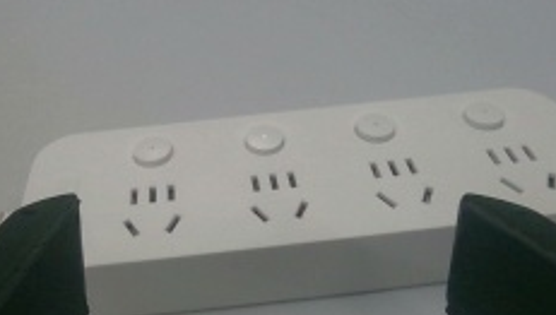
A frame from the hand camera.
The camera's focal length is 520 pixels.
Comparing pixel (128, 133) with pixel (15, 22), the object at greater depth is pixel (15, 22).
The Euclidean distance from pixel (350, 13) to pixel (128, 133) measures 189mm.
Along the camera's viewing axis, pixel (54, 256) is 78mm out.
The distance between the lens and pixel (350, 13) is 335mm.
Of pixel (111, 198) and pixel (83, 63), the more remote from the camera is pixel (83, 63).
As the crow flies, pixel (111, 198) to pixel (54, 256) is 95mm.
